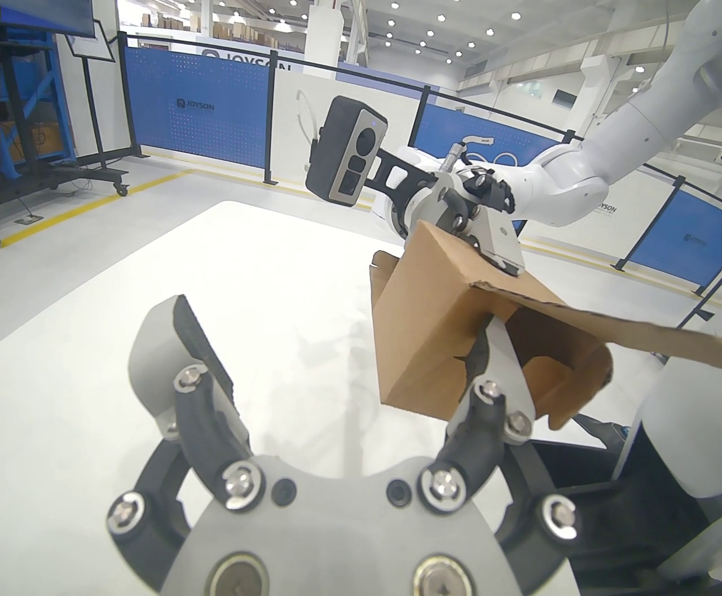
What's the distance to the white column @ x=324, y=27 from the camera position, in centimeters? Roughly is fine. 346 centimeters
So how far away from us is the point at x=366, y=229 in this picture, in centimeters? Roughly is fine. 251 centimeters
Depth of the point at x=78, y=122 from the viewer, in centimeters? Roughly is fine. 215 centimeters
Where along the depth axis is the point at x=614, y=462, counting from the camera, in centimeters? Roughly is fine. 60 centimeters
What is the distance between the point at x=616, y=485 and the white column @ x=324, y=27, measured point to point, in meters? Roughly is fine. 5.17 meters
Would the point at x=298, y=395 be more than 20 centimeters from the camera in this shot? yes
